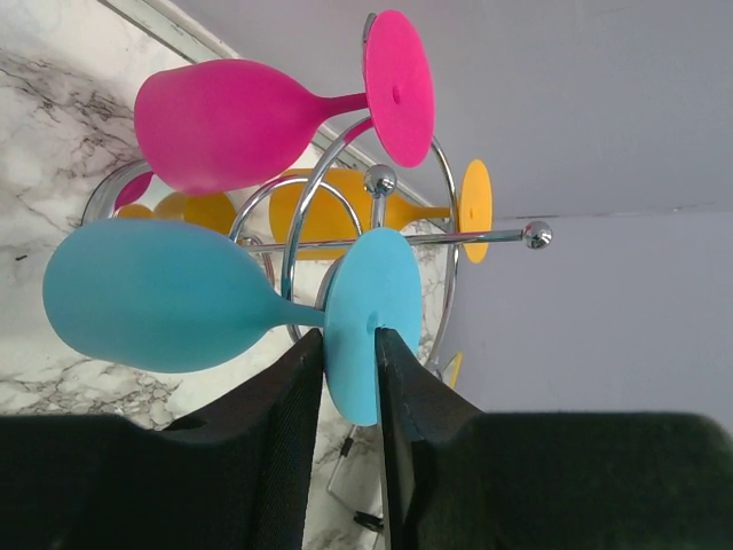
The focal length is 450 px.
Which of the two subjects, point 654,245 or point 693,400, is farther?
point 654,245

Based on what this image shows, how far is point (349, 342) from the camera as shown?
0.157 metres

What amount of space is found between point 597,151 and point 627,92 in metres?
0.141

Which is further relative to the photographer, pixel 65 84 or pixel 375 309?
pixel 65 84

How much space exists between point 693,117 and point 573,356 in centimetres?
46.2

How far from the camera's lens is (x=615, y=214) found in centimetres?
81.6

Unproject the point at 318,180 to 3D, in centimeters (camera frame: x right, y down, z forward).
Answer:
(-2.3, -4.5, 20.3)

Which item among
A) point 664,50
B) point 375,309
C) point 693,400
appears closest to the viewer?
point 375,309

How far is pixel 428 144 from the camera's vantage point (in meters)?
0.254

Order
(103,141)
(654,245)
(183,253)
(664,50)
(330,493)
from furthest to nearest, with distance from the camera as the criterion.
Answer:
(654,245), (330,493), (664,50), (103,141), (183,253)

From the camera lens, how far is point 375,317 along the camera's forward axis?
0.172 meters

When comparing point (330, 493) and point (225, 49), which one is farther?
point (330, 493)

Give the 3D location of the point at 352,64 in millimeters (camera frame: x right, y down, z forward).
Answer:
(-19, -218, 450)

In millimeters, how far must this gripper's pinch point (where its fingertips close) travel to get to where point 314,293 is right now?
410

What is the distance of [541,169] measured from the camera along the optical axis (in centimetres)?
65.3

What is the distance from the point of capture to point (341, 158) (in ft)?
1.976

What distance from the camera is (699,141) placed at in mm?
527

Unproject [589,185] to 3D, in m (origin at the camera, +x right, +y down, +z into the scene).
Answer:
(0.340, -0.149, 0.694)

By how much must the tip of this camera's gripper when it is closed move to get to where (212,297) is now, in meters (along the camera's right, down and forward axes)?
(-0.061, -0.011, 0.043)

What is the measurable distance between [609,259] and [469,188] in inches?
24.20

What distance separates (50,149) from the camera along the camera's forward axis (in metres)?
0.304

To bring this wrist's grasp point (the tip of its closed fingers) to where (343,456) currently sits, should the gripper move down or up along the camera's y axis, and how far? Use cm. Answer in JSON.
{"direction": "down", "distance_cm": 22.2}

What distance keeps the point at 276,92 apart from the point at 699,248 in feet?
2.555

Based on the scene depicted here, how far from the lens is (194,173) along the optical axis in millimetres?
272

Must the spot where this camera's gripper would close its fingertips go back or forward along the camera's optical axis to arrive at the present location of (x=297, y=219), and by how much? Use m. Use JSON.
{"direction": "forward", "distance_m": 0.051}

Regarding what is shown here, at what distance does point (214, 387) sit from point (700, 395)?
0.738 metres

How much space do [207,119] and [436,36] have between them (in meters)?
0.243
